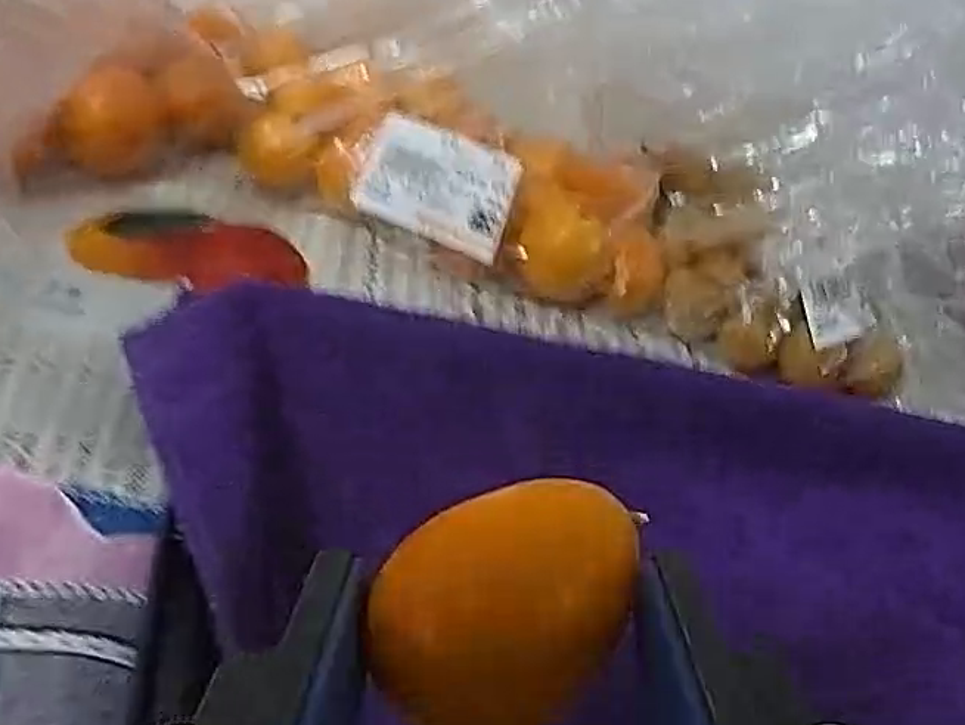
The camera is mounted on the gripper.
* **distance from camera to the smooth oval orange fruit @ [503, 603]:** 0.11 m
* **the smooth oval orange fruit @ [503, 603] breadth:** 0.04 m
